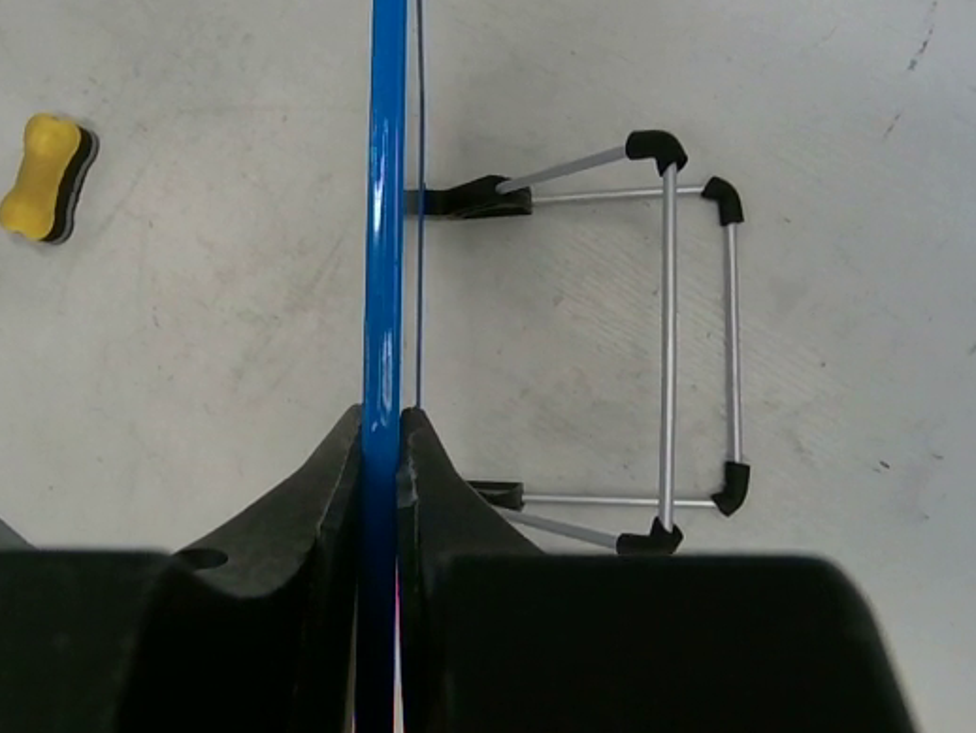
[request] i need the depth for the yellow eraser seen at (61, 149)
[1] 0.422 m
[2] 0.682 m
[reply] 1
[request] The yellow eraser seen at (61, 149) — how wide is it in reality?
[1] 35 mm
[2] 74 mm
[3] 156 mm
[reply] 1
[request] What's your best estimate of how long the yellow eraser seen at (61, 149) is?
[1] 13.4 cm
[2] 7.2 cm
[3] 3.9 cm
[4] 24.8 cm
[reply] 2
